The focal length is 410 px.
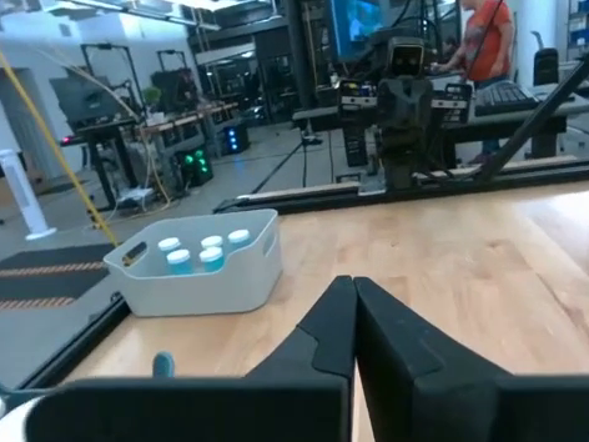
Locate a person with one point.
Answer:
(488, 34)

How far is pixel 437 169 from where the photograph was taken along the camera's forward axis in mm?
732

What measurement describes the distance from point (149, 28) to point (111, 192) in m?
2.133

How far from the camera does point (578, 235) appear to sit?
48.4 centimetres

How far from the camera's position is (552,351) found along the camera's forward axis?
315 millimetres

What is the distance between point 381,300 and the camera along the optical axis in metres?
0.088

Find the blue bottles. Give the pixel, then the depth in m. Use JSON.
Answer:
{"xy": [214, 261], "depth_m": 0.484}

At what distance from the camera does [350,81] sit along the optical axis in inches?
21.68

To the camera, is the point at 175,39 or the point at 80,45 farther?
the point at 175,39

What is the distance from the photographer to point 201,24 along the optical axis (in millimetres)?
4752

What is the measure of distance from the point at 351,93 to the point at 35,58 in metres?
5.507

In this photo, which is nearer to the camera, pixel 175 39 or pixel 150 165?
pixel 150 165

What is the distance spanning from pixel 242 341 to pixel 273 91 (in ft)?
15.716

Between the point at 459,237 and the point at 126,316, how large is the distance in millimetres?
449

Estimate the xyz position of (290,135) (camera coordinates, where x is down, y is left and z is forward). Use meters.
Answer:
(-1.046, 0.046, 4.989)

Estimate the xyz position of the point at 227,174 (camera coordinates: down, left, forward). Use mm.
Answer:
(-528, 748, 4639)

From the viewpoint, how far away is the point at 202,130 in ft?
15.907

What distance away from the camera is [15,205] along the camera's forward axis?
203.84 inches

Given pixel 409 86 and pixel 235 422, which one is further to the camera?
pixel 409 86
